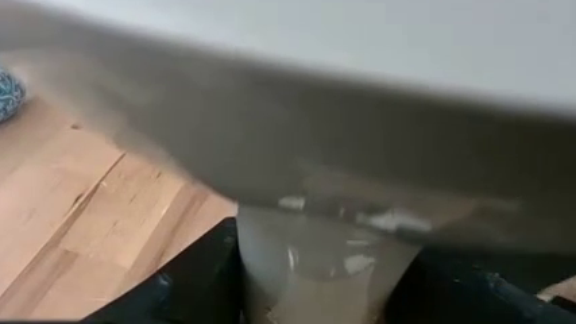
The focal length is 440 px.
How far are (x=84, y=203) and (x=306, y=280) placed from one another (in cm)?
17.3

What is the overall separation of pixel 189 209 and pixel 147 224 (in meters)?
0.022

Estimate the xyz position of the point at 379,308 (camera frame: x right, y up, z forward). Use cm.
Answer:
(1.7, -2.7, 8.2)

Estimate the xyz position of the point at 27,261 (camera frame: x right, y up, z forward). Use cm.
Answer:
(-11.2, -4.3, 17.9)

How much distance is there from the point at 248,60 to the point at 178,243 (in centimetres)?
17.1

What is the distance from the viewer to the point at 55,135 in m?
0.243

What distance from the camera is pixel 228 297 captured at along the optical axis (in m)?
0.081

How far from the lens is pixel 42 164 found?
22.5 cm

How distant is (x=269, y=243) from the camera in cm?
6.9

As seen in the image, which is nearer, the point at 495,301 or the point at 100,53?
the point at 100,53

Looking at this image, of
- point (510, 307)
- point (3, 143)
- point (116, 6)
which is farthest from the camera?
point (3, 143)

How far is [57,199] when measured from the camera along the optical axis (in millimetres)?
208

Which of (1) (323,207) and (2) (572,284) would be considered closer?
(1) (323,207)

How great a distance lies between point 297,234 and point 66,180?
19.2 cm

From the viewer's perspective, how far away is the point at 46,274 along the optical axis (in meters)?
0.176

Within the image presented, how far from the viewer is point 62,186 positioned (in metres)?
0.215

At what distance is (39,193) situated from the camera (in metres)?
0.209

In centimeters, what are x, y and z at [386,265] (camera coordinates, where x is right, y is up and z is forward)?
(1.6, -1.7, 7.2)

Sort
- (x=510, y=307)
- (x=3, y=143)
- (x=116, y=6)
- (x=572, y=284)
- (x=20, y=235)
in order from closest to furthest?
(x=116, y=6) < (x=510, y=307) < (x=572, y=284) < (x=20, y=235) < (x=3, y=143)

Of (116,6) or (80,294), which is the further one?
(80,294)

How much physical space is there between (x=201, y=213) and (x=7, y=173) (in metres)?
0.105

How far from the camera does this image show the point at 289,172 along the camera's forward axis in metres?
0.051

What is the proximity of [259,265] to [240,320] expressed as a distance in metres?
0.023
